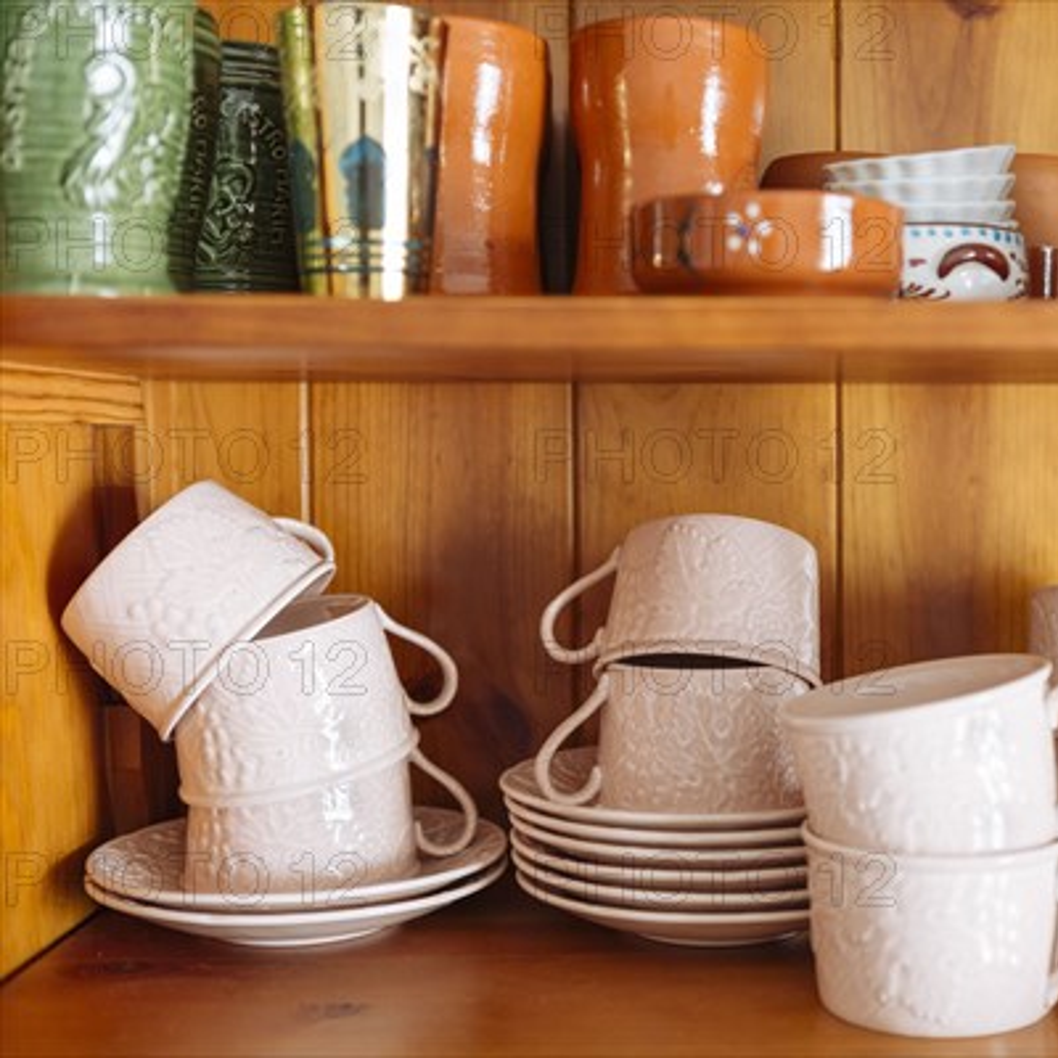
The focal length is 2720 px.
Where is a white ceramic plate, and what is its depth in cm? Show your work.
Position in the image: (294, 924)
Edge pixels: (93, 897), (506, 866)
Span in pixels = sqrt((506 - 93)^2 + (897 - 866)^2) = 414 px
Physical span: about 15.5 cm
Depth = focal length * physical span / span in pixels = 2720 * 15.5 / 414 = 101.8 cm
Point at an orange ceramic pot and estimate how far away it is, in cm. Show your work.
Position in the image: (659, 125)
Edge pixels: (575, 292), (712, 19)
Span in pixels = sqrt((712 - 575)^2 + (292 - 19)^2) = 305 px
Physical span: about 11.5 cm
Depth = focal length * physical span / span in pixels = 2720 * 11.5 / 305 = 102.6 cm
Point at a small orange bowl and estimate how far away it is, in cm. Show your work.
Position in the image: (768, 244)
Edge pixels: (636, 244), (903, 244)
Span in pixels = 903 - 636 = 267 px
Physical span: about 9.4 cm
Depth = focal length * physical span / span in pixels = 2720 * 9.4 / 267 = 95.8 cm
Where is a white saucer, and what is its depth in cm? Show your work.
Position in the image: (167, 850)
Edge pixels: (88, 876), (506, 850)
Span in pixels = sqrt((506 - 88)^2 + (876 - 850)^2) = 419 px
Physical span: about 16.3 cm
Depth = focal length * physical span / span in pixels = 2720 * 16.3 / 419 = 105.8 cm
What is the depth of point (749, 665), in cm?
103.0
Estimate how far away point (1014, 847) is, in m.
0.950
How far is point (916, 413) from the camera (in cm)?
113.5
